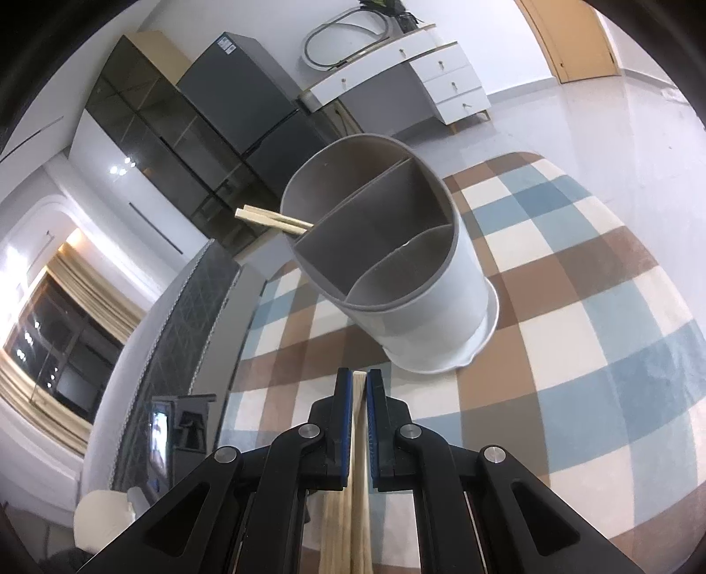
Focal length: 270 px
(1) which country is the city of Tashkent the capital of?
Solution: Uzbekistan
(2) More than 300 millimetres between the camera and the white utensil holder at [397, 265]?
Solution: No.
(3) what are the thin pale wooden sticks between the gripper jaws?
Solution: Chopsticks
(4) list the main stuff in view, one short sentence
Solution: A black gripper, wooden chopsticks, a divided white holder, a checked tablecloth, a dark fridge-like cabinet, a white desk with drawers and a curtained window.
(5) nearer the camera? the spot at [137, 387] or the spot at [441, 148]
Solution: spot at [137, 387]
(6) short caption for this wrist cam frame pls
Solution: Gripper at a checked table with a utensil holder
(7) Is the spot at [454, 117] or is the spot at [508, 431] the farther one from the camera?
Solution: spot at [454, 117]
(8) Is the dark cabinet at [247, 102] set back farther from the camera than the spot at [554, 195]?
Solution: Yes.
